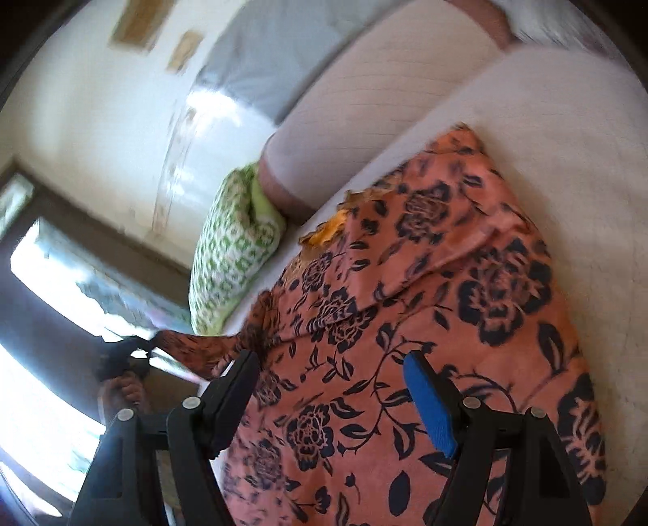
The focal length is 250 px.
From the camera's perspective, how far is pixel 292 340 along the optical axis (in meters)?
0.35

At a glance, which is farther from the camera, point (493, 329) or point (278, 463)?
point (278, 463)

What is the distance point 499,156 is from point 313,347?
0.998ft

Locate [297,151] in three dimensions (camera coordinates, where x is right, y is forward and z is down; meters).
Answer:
(-0.076, 0.551, -0.325)

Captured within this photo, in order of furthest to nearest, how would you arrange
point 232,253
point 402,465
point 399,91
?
point 232,253 > point 399,91 > point 402,465

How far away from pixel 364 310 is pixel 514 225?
0.17m

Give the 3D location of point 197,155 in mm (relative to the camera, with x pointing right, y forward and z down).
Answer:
(-556, 859, -543)

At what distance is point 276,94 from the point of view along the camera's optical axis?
53.2 centimetres

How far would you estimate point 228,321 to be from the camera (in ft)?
2.59

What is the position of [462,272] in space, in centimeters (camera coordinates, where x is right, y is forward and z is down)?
(10.3, 17.0, -0.7)

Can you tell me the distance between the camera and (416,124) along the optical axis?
15.63 inches

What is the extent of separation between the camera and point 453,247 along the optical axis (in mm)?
191

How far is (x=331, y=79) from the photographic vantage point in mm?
428

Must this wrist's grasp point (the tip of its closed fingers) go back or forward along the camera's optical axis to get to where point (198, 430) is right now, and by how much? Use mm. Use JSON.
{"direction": "back", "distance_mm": 68}

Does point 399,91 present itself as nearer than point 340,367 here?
No

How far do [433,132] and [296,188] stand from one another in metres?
0.38

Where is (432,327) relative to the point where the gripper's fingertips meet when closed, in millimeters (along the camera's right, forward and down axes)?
(77, 42, -3)

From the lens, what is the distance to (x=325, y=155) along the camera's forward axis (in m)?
0.53

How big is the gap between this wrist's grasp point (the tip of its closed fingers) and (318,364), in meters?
0.15

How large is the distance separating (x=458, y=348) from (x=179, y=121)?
3.713 feet

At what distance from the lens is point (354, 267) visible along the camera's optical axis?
0.29 metres

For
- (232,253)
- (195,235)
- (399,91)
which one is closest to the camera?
(399,91)

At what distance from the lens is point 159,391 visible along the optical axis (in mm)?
910

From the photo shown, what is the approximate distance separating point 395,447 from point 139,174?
4.568 ft

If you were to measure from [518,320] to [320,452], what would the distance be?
0.19 metres

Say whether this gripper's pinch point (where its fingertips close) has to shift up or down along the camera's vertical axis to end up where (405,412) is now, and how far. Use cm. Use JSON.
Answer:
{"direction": "down", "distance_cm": 5.4}

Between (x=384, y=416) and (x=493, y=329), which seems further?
(x=384, y=416)
